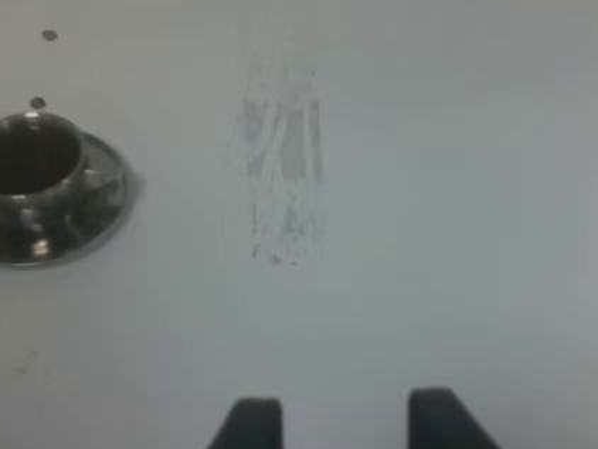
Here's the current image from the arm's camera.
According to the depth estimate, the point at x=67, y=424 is fifteen inches from the camera.
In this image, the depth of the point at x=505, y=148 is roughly nineteen inches.
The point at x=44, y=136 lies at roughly seventeen inches from the camera.
